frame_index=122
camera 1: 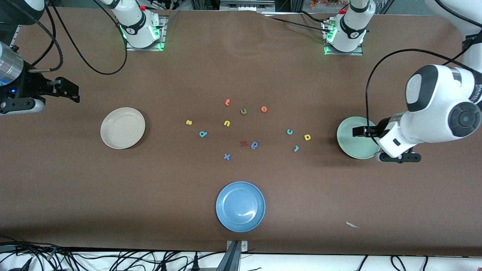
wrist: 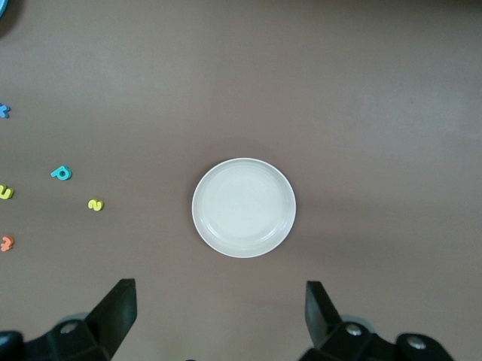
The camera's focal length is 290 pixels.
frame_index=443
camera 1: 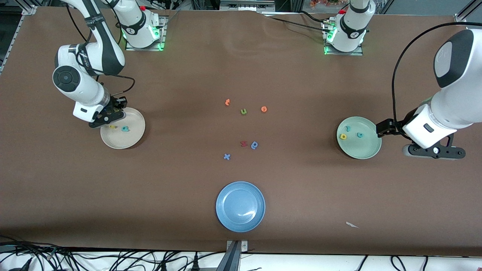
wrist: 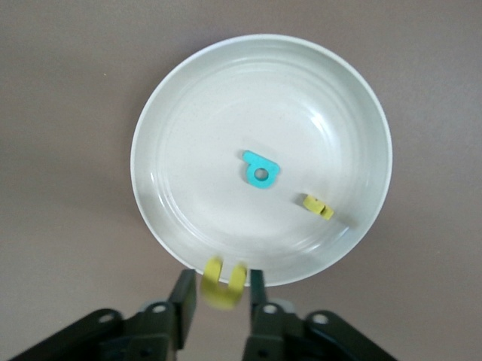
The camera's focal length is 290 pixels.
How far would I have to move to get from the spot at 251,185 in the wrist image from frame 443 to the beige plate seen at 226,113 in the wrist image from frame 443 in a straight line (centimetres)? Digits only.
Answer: 6.2
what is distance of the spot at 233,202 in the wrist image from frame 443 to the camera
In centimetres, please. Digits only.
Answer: 24.8
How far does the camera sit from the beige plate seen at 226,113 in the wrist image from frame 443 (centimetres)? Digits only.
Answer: 22.4
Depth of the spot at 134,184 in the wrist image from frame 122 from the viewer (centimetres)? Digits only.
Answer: 56.8
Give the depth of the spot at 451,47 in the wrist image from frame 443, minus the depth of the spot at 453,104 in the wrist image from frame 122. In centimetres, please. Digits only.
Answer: -33.1
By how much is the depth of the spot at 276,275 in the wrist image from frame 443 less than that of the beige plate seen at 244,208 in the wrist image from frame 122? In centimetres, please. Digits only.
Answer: 31.6
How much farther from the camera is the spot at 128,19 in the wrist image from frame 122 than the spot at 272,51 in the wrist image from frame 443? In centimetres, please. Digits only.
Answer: 30.9
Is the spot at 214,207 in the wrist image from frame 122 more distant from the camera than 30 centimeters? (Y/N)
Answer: Y
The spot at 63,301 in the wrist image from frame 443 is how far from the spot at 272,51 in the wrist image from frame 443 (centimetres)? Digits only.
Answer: 29.6
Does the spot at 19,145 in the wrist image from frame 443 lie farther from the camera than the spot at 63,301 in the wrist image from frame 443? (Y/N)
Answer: N
